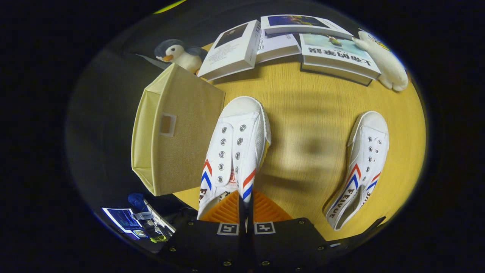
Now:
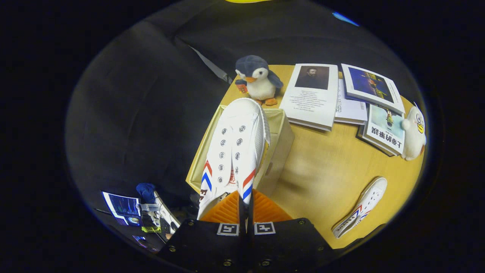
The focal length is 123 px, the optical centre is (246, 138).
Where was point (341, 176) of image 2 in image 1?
[295, 118]
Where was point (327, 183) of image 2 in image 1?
[280, 130]
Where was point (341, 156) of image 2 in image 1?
[286, 95]
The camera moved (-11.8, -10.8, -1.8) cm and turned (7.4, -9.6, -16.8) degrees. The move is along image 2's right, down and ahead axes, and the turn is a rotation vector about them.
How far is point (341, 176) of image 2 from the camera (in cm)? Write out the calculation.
In image 1: (295, 118)
Lens distortion: too large to triangulate
Depth ≈ 25.4 cm
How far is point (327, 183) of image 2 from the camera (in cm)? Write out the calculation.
In image 1: (280, 130)
Lens distortion: too large to triangulate
Depth ≈ 27.0 cm
